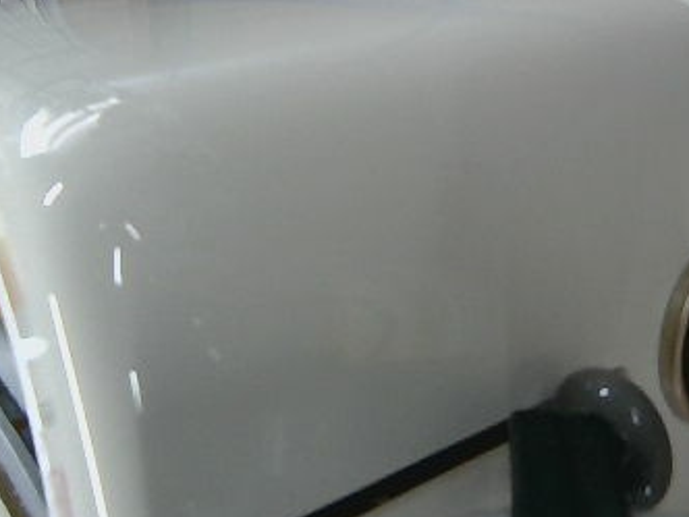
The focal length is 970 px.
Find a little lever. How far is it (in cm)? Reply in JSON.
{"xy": [611, 424], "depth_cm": 15.4}
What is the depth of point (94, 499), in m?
0.137
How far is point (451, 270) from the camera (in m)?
0.159
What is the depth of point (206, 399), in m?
0.137
